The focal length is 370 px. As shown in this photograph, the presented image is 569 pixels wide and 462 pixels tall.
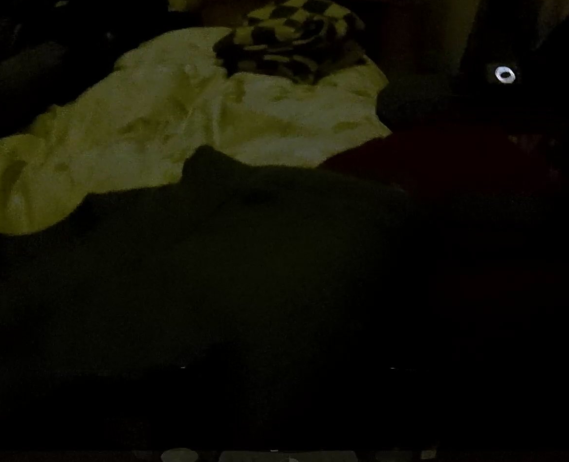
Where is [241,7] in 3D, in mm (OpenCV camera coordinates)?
(-192, -1023, 1434)

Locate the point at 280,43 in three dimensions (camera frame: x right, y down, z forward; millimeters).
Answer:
(-6, -316, 559)

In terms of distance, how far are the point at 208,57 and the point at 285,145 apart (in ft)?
1.383

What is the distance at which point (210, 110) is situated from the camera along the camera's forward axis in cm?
49.2

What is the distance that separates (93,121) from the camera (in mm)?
448

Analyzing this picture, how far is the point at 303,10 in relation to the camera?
0.607 metres

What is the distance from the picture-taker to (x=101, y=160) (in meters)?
0.337

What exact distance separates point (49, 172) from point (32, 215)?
0.185ft

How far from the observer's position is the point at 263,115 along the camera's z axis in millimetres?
452

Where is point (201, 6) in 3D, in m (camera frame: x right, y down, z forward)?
(-0.376, -1.041, 1.427)

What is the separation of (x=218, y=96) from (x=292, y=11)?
0.257 m

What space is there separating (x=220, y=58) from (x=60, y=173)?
42.7 centimetres

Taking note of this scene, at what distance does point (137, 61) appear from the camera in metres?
0.592

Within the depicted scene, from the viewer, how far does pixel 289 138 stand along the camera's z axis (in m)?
0.380

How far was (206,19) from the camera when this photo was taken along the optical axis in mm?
1435

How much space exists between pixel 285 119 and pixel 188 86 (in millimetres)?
239

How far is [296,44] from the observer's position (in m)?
0.546

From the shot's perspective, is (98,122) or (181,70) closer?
(98,122)

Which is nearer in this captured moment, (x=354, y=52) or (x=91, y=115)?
(x=91, y=115)

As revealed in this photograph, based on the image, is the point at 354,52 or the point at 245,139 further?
the point at 354,52

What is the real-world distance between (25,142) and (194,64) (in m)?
0.350

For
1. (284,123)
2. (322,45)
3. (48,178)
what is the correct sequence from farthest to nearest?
(322,45), (284,123), (48,178)

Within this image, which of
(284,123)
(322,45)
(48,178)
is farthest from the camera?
(322,45)
